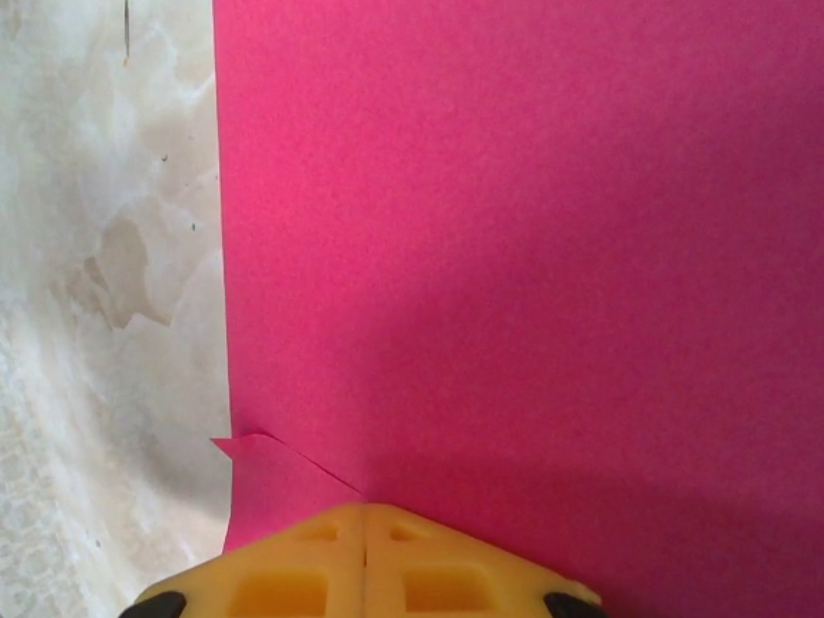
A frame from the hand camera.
[request] Distance, please: fingertips to the pink sheet at <523, 197>.
(1) 0.033 meters (2) 0.061 meters (3) 0.114 meters (4) 0.213 meters
[reply] (2)
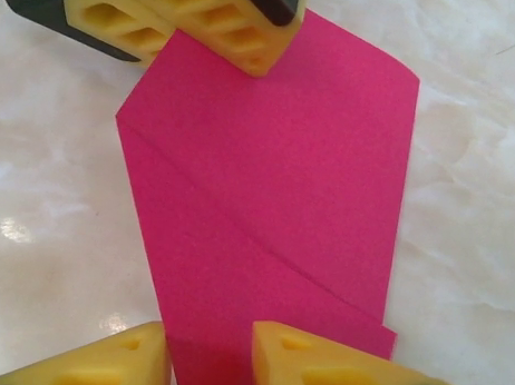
[request] Distance, please: fingertips to the paper at <269, 178>.
(1) 0.028 meters (2) 0.206 meters (3) 0.055 meters (4) 0.106 meters
[reply] (3)
